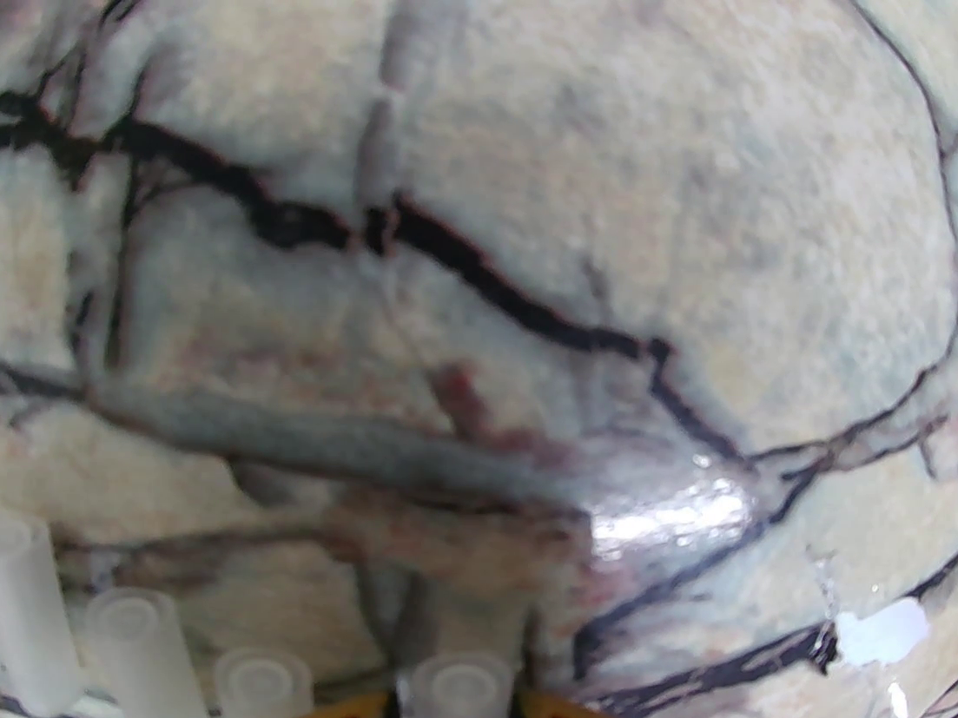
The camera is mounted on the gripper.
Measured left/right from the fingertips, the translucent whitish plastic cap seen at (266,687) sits 1.0 in to the left.
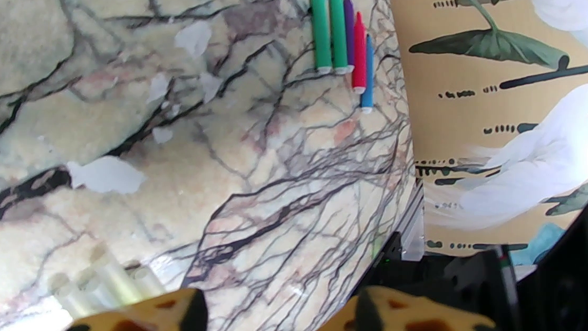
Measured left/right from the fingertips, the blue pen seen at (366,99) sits 5.3 in to the right.
